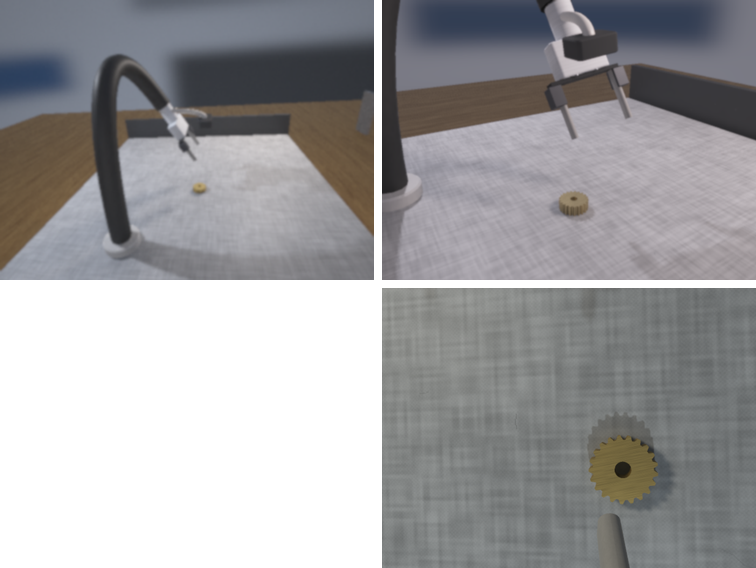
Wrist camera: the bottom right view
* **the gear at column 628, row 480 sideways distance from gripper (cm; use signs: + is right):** +7.4
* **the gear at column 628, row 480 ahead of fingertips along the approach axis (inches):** 3.2
